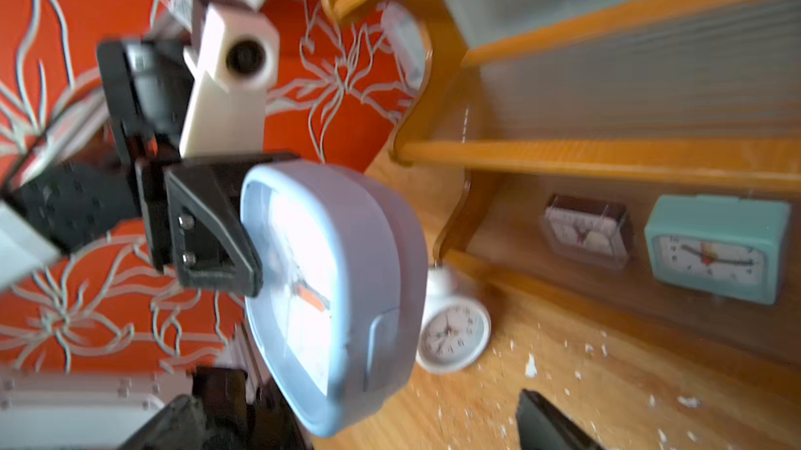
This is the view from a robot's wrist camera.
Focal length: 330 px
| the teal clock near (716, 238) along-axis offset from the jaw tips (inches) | 4.6 |
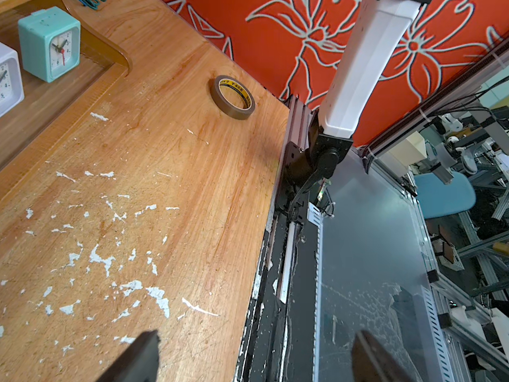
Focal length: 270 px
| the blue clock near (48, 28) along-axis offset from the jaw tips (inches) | 11.0 |
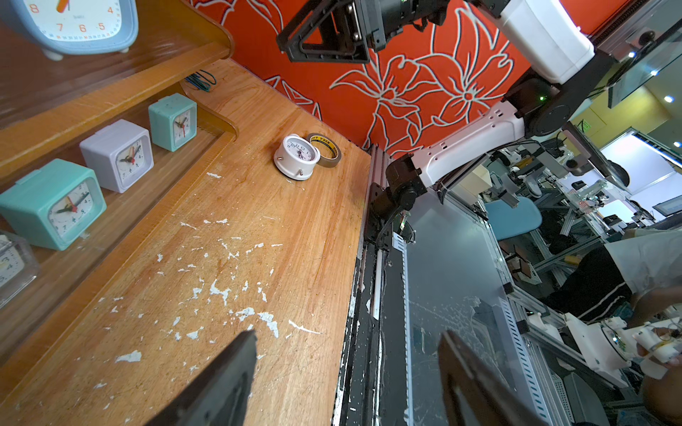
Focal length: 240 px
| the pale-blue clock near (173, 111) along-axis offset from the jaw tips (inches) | 11.5 |
